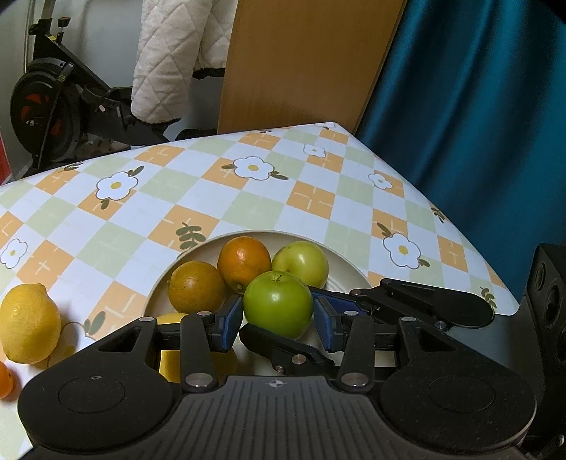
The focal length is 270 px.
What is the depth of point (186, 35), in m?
0.454
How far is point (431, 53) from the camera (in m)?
0.362
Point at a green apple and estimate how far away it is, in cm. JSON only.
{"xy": [278, 301], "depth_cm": 14.0}
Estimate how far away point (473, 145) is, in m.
0.365
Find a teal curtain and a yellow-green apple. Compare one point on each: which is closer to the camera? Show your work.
Teal curtain: at (478, 124), depth ~ 34.3 cm
Yellow-green apple: at (301, 262), depth ~ 19.9 cm
Compare the depths: 19.9 < 34.3
Closer to the camera: yellow-green apple
